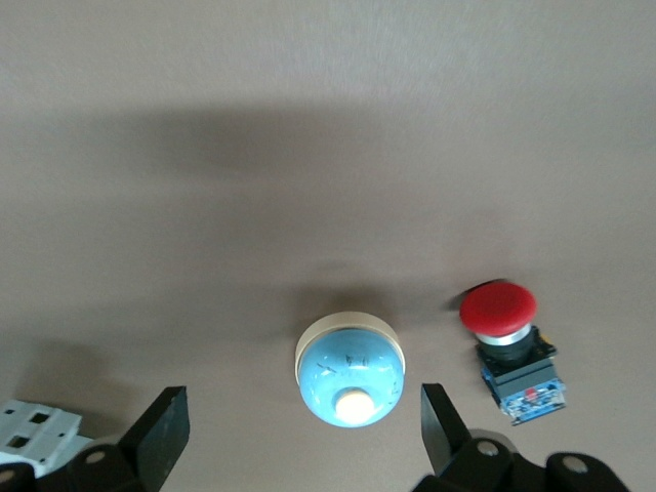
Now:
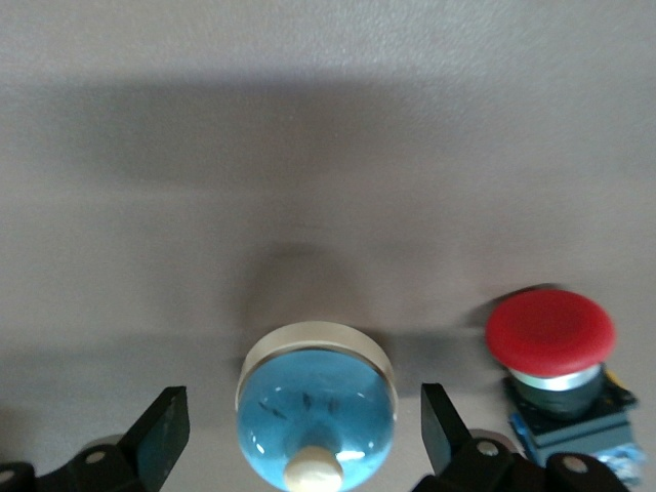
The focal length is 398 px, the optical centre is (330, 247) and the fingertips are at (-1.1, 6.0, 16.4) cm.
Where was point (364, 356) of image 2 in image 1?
[381, 332]
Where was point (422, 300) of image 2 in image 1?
[417, 293]
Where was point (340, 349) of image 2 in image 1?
[365, 327]
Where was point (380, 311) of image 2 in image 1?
[390, 301]
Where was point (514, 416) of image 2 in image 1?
[483, 369]
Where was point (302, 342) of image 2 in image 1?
[340, 325]
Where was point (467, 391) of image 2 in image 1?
[452, 355]
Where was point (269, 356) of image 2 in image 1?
[317, 336]
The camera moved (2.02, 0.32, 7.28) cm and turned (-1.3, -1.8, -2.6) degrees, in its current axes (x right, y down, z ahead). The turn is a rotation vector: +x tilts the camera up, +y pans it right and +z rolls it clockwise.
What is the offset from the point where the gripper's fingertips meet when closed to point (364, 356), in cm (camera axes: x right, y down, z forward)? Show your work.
Same point in image 1: (381, 332)
Lens distortion: small
Without the rotation = (381, 332) rotated by (1.3, 1.8, 2.6) degrees = (390, 325)
Shift in y = 325 − 356 = -31 px
Pixels from centre = 325 − 247 = 78 px
Depth = (focal length × move down − pixels from centre × move ahead) ÷ shift = (398 × 0.32 − 78 × 7.28) ÷ (-31) = (127.36 − 567.84) ÷ (-31) = -440.48 ÷ (-31) = 14.2 cm
Right of the camera = (x − centre x) × depth ÷ focal length = (364 − 330) × 14.2 ÷ 398 = 1.2 cm
Down from the camera = (y − centre y) × depth ÷ focal length = (356 − 247) × 14.2 ÷ 398 = 3.9 cm
From the fingertips = (right, down, depth) − fingertips = (1.2, 3.9, 14.2) − (-1.1, 6.0, 16.4) = (2.3, -2.1, -2.2) cm
Between the fingers? no
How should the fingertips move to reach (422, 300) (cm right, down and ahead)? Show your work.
Same point in image 1: (417, 293)
Lens distortion: small
Without the rotation = (417, 293) rotated by (1.3, 1.8, 2.6) degrees = (428, 288)
Shift in y = 288 − 300 = -12 px
Pixels from centre = 288 − 247 = 41 px
Depth = (focal length × move down − pixels from centre × move ahead) ÷ shift = (398 × 0.32 − 41 × 7.28) ÷ (-12) = (127.36 − 298.48) ÷ (-12) = -171.12 ÷ (-12) = 14.3 cm
Right of the camera = (x − centre x) × depth ÷ focal length = (422 − 330) × 14.3 ÷ 398 = 3.3 cm
Down from the camera = (y − centre y) × depth ÷ focal length = (300 − 247) × 14.3 ÷ 398 = 1.9 cm
From the fingertips = (right, down, depth) − fingertips = (3.3, 1.9, 14.3) − (-1.1, 6.0, 16.4) = (4.4, -4.1, -2.1) cm
Between the fingers? no
